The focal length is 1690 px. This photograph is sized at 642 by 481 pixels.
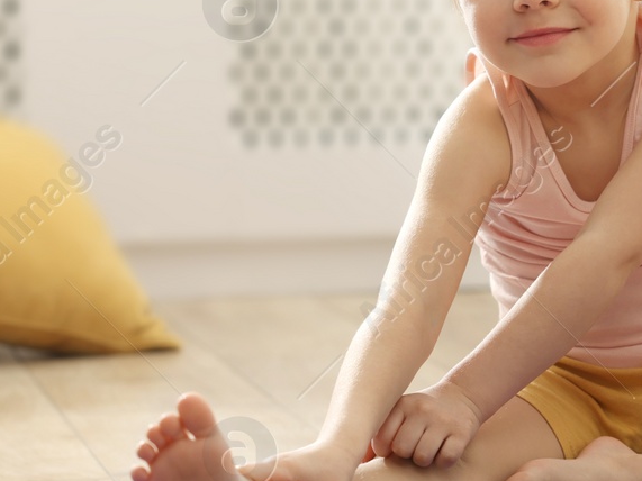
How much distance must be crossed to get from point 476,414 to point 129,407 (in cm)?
67

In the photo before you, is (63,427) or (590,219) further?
(63,427)

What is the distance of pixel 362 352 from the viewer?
1.13 meters

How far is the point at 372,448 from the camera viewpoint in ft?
3.73

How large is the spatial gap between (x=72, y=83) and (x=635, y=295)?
139 centimetres

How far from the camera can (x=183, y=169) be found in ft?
8.29

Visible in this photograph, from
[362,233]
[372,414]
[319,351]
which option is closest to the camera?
[372,414]

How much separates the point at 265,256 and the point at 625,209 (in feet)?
4.78

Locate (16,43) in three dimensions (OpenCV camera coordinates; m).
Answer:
(-0.44, -0.29, 2.51)

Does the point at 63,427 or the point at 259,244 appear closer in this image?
the point at 63,427

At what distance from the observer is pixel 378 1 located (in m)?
2.60

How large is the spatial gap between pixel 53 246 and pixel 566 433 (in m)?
1.00

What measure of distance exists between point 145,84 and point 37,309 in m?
0.57

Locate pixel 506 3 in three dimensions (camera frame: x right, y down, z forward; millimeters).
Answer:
(128, -164, 1159)

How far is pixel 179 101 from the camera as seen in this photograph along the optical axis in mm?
2518

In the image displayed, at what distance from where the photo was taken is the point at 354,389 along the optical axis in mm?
1103

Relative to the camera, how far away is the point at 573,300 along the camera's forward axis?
3.77ft

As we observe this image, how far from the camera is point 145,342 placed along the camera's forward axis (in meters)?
2.09

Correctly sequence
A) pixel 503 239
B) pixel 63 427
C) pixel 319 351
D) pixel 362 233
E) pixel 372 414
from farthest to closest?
pixel 362 233
pixel 319 351
pixel 63 427
pixel 503 239
pixel 372 414

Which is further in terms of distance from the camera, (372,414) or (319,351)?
(319,351)

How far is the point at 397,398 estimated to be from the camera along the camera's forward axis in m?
1.12

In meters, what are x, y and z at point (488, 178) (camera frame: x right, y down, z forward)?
(0.12, -0.05, 1.24)

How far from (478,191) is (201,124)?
1326 mm
